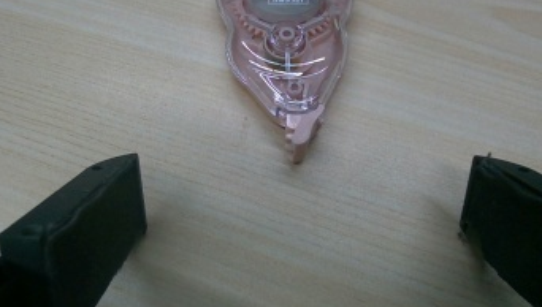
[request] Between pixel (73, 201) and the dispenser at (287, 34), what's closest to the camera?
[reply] pixel (73, 201)
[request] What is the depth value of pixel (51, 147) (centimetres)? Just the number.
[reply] 11.2
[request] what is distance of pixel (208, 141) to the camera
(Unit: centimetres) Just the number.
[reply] 11.3
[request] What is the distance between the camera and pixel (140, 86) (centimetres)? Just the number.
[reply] 12.3
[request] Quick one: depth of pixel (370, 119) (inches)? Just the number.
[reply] 4.6
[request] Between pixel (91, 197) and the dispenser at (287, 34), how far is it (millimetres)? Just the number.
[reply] 82
